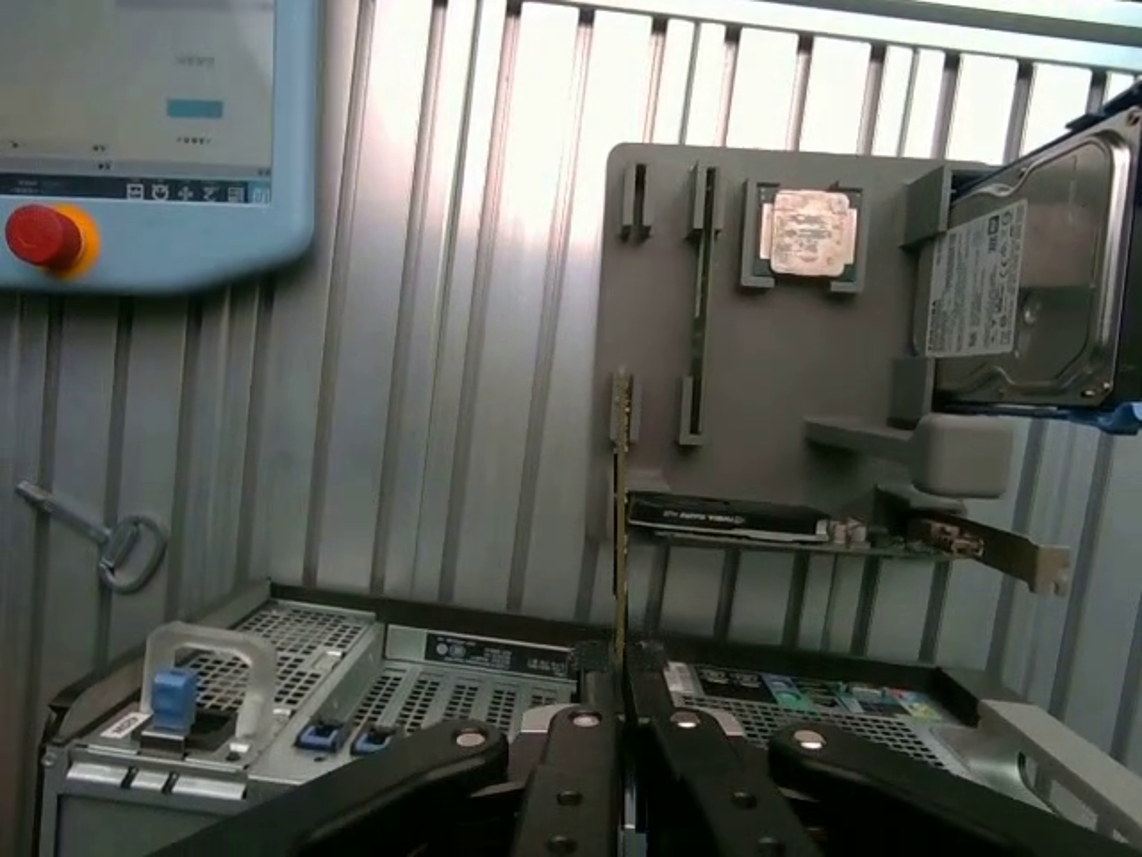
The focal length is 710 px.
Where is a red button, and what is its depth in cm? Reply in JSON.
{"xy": [45, 240], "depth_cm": 33.2}
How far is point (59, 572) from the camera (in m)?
0.400
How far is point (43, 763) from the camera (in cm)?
23.7
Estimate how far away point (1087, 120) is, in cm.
25.1
